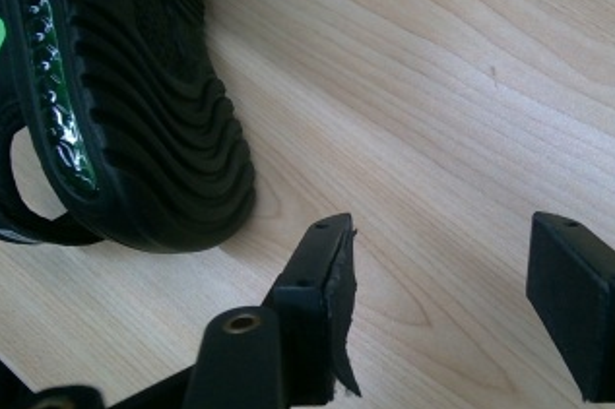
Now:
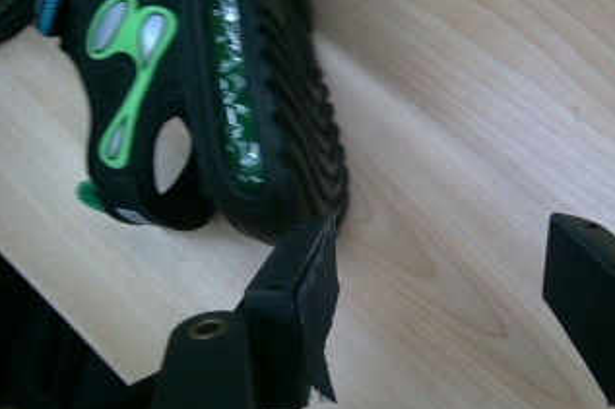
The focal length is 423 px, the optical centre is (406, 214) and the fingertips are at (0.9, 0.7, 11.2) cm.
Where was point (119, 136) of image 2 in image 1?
out of view
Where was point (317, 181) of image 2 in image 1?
[176, 177]
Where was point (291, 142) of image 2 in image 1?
[125, 138]
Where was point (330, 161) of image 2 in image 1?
[211, 157]
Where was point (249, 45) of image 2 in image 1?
[65, 38]
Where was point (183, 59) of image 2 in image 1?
[14, 64]
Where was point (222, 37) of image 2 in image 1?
[41, 34]
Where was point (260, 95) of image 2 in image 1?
[79, 91]
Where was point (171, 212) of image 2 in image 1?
[55, 227]
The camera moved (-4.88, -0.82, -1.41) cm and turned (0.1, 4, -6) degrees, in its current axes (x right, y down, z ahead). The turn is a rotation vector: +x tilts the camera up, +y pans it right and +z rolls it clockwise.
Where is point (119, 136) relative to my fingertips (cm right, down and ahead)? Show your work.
Same point in image 1: out of view, so can't triangulate
Estimated depth ≈ 13.4 cm
Right of the camera = (x - centre x) · depth / focal length = (119 - 406) · 13.4 / 423 = -9.1 cm
Down from the camera = (y - centre y) · depth / focal length = (136 - 214) · 13.4 / 423 = -2.5 cm
Offset = (right, down, depth) - fingertips = (-9.1, -2.5, 13.4) - (0.9, 0.7, 11.2) = (-10.0, -3.2, 2.2) cm
Between the fingers? no
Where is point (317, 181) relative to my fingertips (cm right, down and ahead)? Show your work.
Same point in image 1: (176, 177)
Lens distortion: small
Without the rotation = (176, 177) rotated by (-0.1, -4, 6) degrees = (142, 150)
Parallax in x = 142 - 317 = -175 px
Pixels from centre = 142 - 406 = -264 px
Depth = (focal length · move right - pixels from centre · move ahead) / parallax = (423 · (-4.88) - (-264) · (-1.41)) / (-175) = (-2064.24 - 372.24) / (-175) = -2436.48 / (-175) = 13.9 cm
Right of the camera = (x - centre x) · depth / focal length = (317 - 406) · 13.9 / 423 = -2.9 cm
Down from the camera = (y - centre y) · depth / focal length = (181 - 214) · 13.9 / 423 = -1.1 cm
Offset = (right, down, depth) - fingertips = (-2.9, -1.1, 13.9) - (0.9, 0.7, 11.2) = (-3.8, -1.8, 2.7) cm
Between the fingers? no
